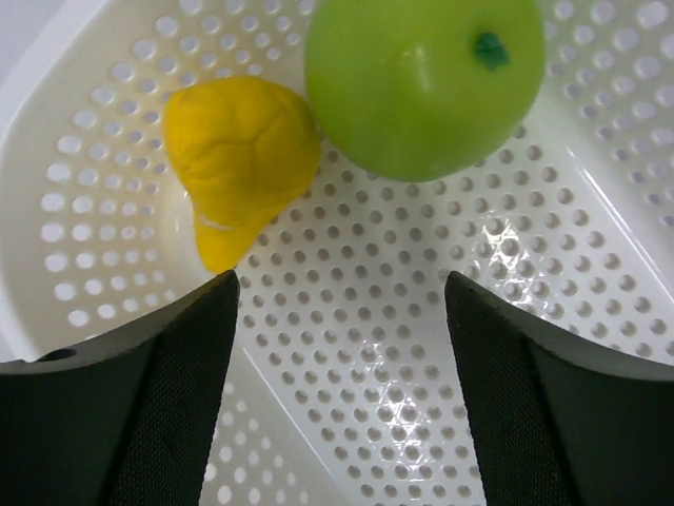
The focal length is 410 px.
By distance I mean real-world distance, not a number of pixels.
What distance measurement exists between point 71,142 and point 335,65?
0.108 meters

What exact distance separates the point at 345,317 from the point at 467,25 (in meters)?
0.137

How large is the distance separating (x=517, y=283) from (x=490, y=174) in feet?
0.178

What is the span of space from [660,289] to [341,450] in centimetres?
17.4

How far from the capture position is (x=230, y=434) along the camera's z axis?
185mm

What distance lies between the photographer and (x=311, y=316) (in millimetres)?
210

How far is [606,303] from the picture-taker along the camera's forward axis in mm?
197

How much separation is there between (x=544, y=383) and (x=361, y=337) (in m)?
0.131

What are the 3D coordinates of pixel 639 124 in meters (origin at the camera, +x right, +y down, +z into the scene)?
(0.118, -0.047, 0.155)

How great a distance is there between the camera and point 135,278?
0.629ft

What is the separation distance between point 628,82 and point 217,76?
16.3 centimetres

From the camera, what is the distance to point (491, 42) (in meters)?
0.125

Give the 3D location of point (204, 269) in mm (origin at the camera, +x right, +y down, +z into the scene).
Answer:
(-69, 12, 215)

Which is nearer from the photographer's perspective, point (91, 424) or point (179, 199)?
point (91, 424)

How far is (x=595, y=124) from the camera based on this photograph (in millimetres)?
171

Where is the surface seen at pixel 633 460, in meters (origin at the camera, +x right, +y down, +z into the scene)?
(0.043, 0.031, 0.057)

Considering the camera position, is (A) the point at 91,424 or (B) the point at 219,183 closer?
(A) the point at 91,424

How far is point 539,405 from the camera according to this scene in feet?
0.270

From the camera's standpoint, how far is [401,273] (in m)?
0.200

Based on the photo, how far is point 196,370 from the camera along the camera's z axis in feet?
0.338

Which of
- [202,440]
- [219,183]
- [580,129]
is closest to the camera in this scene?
[202,440]

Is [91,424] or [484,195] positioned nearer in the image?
[91,424]

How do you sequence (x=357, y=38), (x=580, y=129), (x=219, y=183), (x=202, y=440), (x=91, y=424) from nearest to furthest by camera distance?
(x=91, y=424) < (x=202, y=440) < (x=357, y=38) < (x=219, y=183) < (x=580, y=129)
